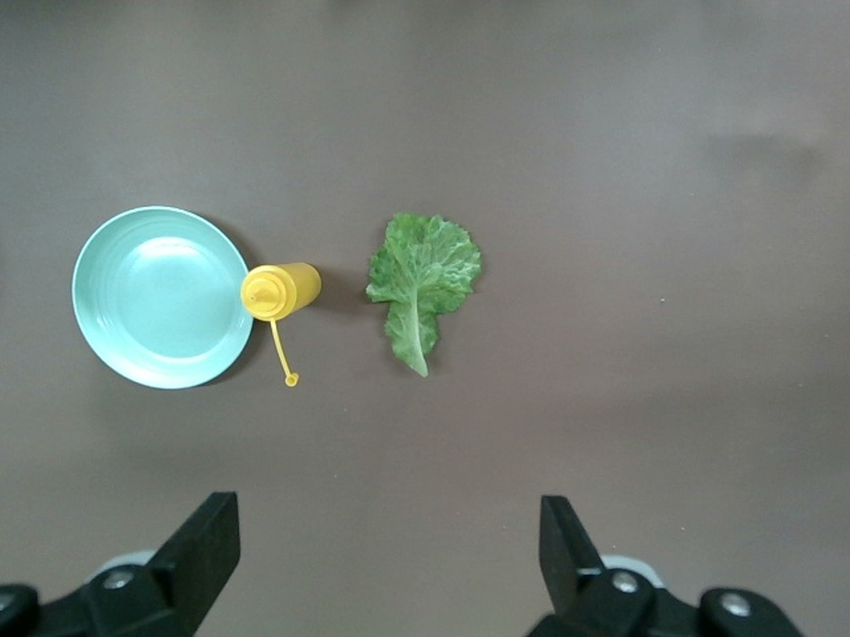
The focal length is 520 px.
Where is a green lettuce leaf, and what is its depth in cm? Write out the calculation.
Position in the image: (426, 266)
Edge pixels: (388, 336), (449, 221)
Size in the image = √((449 − 388)² + (336 − 221)²) = 130 px
Real size ≈ 14.2 cm
Depth = focal length × real size ÷ size in the image = 520 × 14.2 ÷ 130 = 56.8 cm
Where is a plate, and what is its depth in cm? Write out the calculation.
Position in the image: (161, 312)
Edge pixels: (151, 208), (170, 387)
Size in the image = √((170 − 151)² + (387 − 208)²) = 180 px
Real size ≈ 19.6 cm
Depth = focal length × real size ÷ size in the image = 520 × 19.6 ÷ 180 = 56.6 cm
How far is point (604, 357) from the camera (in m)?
0.586
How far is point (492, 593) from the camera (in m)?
0.632
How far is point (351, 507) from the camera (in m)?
0.616
